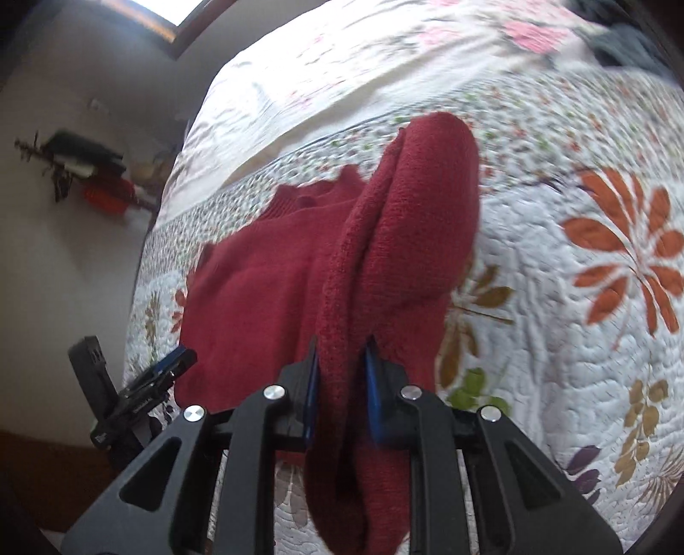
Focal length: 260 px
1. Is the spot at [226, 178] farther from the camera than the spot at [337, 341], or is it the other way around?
The spot at [226, 178].
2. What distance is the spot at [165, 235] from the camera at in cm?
Approx. 59.0 centimeters.
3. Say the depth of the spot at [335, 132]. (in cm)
Approx. 34.7 centimeters.
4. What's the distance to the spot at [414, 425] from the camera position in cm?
Approx. 6.5 centimeters.
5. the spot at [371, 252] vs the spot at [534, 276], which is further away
The spot at [534, 276].
